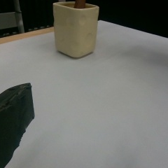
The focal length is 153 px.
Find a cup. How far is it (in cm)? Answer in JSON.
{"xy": [75, 29], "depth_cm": 32.0}
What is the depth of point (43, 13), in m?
2.252
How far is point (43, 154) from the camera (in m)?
0.169
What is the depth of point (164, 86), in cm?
30.2
